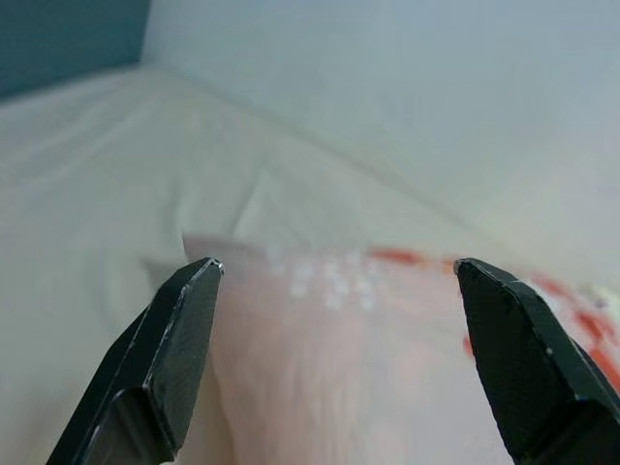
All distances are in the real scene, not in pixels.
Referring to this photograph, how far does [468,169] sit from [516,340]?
2.690ft

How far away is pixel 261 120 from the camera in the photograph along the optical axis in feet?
2.868

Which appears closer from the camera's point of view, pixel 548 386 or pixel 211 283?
pixel 548 386

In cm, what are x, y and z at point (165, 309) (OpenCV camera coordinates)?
(-2.9, 1.5, 7.9)

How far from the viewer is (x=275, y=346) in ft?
1.001

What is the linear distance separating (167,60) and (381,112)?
0.490 meters

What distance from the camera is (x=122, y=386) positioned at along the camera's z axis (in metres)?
0.064

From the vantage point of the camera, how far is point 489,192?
2.748 feet

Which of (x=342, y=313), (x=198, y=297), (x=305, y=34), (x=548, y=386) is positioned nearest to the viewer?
(x=548, y=386)

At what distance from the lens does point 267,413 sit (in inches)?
10.56

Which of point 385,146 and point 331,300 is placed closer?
point 331,300

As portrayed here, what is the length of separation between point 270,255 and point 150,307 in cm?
32.7

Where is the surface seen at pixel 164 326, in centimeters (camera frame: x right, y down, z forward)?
(-2.8, 1.8, 7.5)

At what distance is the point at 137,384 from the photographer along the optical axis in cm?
6.4

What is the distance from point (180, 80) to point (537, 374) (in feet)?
3.103

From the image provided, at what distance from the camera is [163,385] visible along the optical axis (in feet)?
0.231

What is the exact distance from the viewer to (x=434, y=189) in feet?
2.795

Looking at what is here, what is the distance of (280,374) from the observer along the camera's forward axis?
0.286m

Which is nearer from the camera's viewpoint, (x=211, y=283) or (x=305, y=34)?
(x=211, y=283)

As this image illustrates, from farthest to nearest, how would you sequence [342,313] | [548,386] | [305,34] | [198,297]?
[305,34] → [342,313] → [198,297] → [548,386]

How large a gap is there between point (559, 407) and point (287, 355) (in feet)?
0.811

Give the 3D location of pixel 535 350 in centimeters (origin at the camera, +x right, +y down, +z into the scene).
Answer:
(4.2, 2.2, 7.5)

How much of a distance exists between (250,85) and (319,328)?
2.254 ft
